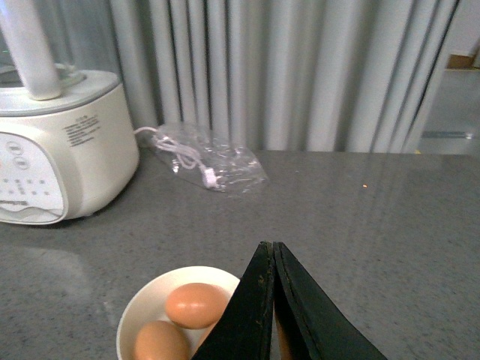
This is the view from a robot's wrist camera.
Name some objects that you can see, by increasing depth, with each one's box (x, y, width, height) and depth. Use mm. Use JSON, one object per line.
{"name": "brown egg", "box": [134, 321, 56, 39], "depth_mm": 239}
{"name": "brown egg", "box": [165, 283, 63, 46], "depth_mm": 266}
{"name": "white bowl", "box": [116, 266, 123, 94], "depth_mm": 272}
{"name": "clear plastic bag", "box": [152, 123, 116, 71], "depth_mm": 529}
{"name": "white power cord", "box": [134, 127, 85, 61], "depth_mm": 536}
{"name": "gray curtain", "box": [110, 0, 349, 152], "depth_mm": 554}

